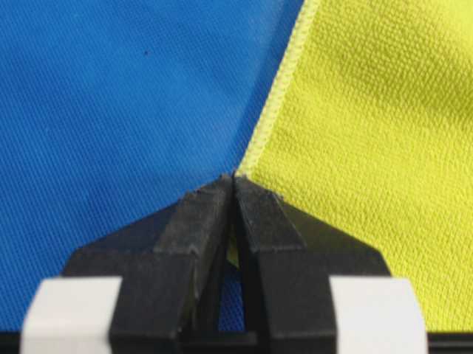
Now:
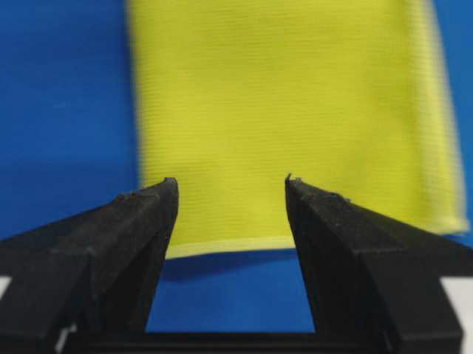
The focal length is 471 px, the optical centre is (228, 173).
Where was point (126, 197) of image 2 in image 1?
on the gripper
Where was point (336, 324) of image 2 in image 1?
on the gripper
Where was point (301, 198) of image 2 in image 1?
on the gripper
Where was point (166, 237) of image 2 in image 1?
on the gripper
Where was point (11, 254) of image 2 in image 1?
on the gripper
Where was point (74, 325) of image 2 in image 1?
on the gripper
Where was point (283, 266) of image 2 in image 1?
out of view
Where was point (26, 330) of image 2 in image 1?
on the gripper
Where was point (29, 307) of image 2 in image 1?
on the gripper
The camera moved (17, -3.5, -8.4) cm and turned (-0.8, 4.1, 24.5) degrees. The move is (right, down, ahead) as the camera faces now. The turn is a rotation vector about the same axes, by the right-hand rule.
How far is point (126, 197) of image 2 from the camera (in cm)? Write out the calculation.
Match in image 1: it moves with the camera, so can't triangulate
Estimated depth ≈ 13.6 cm
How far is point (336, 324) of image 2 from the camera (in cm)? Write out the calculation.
Match in image 1: it moves with the camera, so can't triangulate
Estimated depth ≈ 11.8 cm
